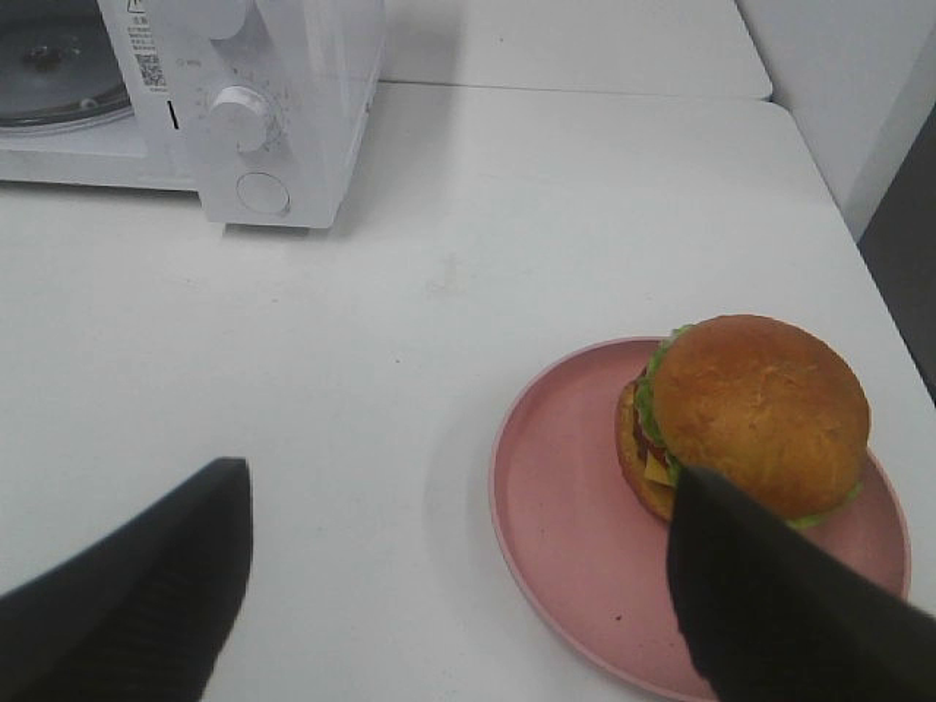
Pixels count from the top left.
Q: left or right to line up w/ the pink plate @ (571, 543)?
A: I'm going with right.
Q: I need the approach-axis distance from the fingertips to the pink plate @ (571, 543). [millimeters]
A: Something like 208 millimeters.
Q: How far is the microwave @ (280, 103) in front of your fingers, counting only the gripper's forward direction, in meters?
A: Approx. 0.376 meters.
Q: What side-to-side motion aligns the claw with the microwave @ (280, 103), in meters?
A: Should be 0.109 meters to the left.
